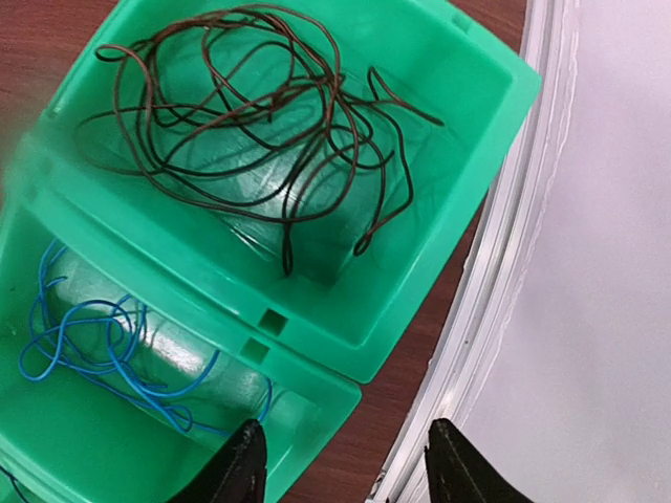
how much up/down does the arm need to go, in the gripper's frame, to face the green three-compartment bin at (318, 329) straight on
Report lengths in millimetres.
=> up by 26 mm
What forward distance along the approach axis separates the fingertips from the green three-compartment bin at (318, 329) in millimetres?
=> approx. 19 mm
